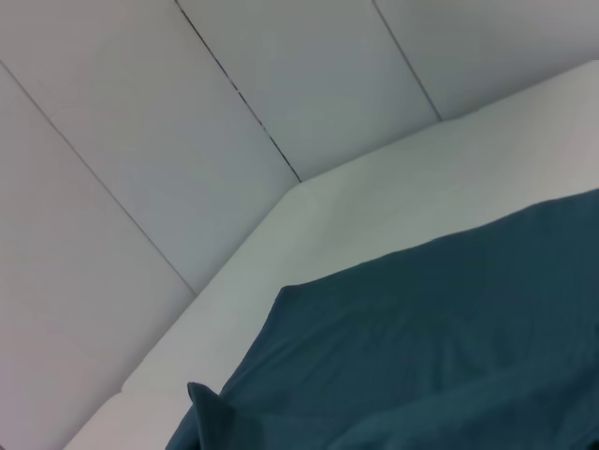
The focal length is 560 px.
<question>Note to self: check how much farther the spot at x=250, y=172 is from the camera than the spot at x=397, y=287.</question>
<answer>590 mm.</answer>
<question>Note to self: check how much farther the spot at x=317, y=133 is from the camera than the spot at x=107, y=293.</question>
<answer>230 mm.</answer>
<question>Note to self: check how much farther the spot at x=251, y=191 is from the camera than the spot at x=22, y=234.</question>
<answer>330 mm.</answer>
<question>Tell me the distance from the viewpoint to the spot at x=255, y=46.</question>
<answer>1124 mm.</answer>
